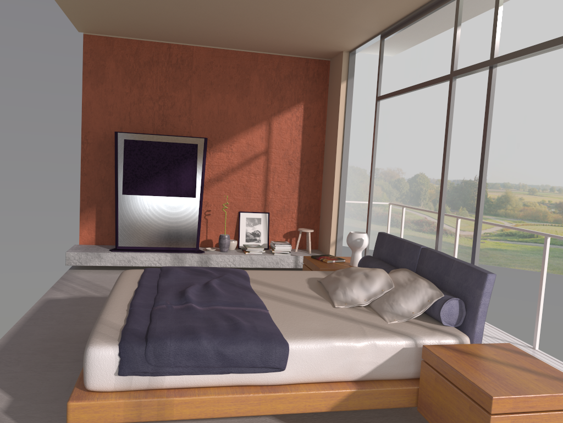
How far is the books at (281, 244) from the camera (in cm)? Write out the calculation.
Opposite edges: (270, 244), (290, 244)
Actual span ≈ 29.9 cm
Span in the image = 290 − 270 = 20 px
Focal length ≈ 490 px
Depth = focal length × actual span / span in the image = 490 × 29.9 / 20 = 732.5 cm
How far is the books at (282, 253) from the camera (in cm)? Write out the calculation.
Opposite edges: (271, 252), (290, 253)
Actual span ≈ 27.9 cm
Span in the image = √((290 − 271)² + (253 − 252)²) = 19 px
Depth = focal length × actual span / span in the image = 490 × 27.9 / 19 = 719.5 cm
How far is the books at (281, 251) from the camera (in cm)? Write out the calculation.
Opposite edges: (271, 251), (290, 251)
Actual span ≈ 27.0 cm
Span in the image = 290 − 271 = 19 px
Depth = focal length × actual span / span in the image = 490 × 27.0 / 19 = 696.3 cm
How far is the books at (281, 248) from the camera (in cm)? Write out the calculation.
Opposite edges: (271, 247), (291, 249)
Actual span ≈ 30.0 cm
Span in the image = √((291 − 271)² + (249 − 247)²) = 20 px
Depth = focal length × actual span / span in the image = 490 × 30.0 / 20 = 735.0 cm
